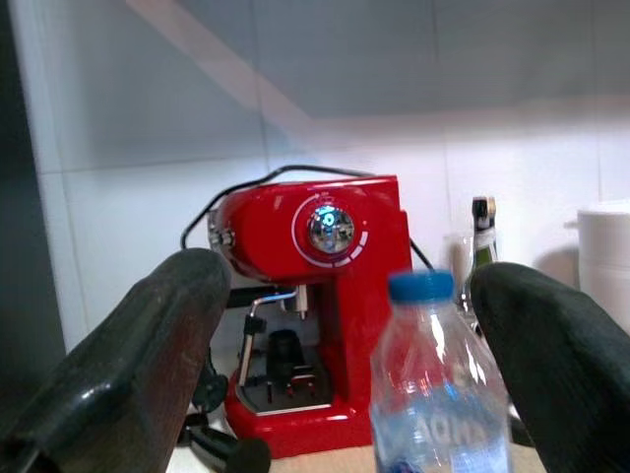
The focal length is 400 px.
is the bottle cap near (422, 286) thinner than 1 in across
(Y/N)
Y.
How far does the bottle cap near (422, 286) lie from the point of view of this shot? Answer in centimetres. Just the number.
17.7
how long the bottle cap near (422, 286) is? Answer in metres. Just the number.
0.029
